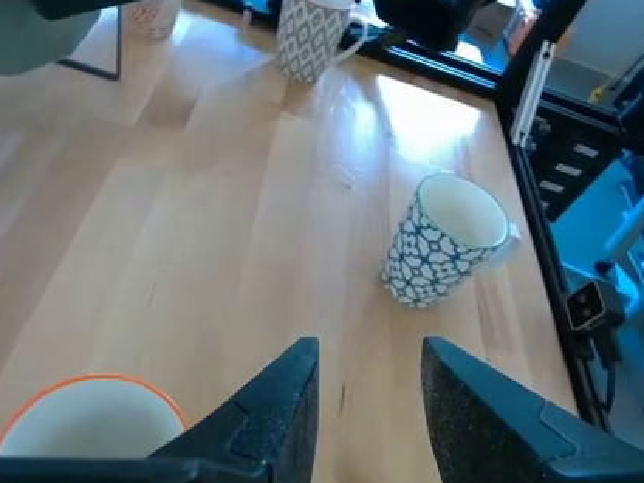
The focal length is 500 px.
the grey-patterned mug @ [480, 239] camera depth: 43 cm
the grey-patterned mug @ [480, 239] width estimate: 11 cm
